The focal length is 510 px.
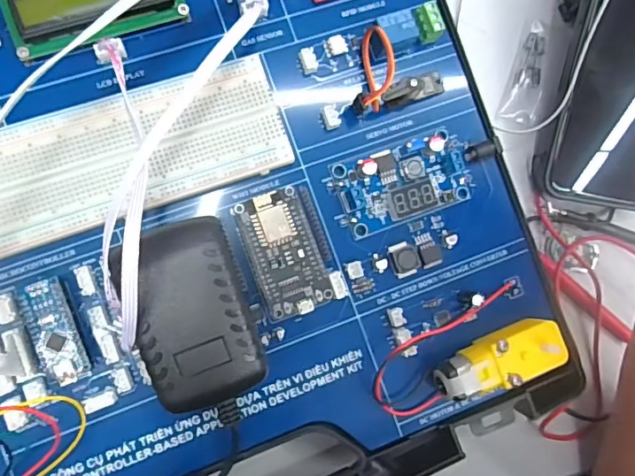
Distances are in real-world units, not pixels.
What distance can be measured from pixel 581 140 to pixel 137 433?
11.43 inches

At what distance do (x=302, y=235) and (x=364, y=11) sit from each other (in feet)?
0.406

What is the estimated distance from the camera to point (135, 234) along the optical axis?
0.187m

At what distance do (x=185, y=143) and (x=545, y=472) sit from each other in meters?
0.275

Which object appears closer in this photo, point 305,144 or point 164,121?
point 164,121

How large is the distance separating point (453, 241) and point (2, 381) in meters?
0.222

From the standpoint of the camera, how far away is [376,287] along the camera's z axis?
0.261 meters

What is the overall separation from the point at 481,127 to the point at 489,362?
12.1cm

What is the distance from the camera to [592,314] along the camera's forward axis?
312 millimetres

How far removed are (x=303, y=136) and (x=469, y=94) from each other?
0.305ft

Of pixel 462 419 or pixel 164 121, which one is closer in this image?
pixel 164 121

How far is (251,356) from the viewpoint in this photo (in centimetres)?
21.7

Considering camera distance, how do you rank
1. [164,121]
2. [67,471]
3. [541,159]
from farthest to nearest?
[541,159]
[67,471]
[164,121]

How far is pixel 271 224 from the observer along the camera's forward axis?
9.42 inches

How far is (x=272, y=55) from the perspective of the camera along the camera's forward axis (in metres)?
0.257

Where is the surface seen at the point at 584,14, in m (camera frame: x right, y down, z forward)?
(0.147, -0.124, 0.288)

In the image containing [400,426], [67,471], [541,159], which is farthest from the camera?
[541,159]

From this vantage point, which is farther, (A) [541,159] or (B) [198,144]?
(A) [541,159]

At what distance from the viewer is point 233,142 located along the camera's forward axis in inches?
9.62

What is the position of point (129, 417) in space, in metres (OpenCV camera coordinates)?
(-0.088, 0.084, 0.237)

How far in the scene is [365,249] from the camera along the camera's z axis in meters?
0.260

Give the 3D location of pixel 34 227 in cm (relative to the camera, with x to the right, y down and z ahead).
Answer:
(-12.7, -0.5, 22.6)

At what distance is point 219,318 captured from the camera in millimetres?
212
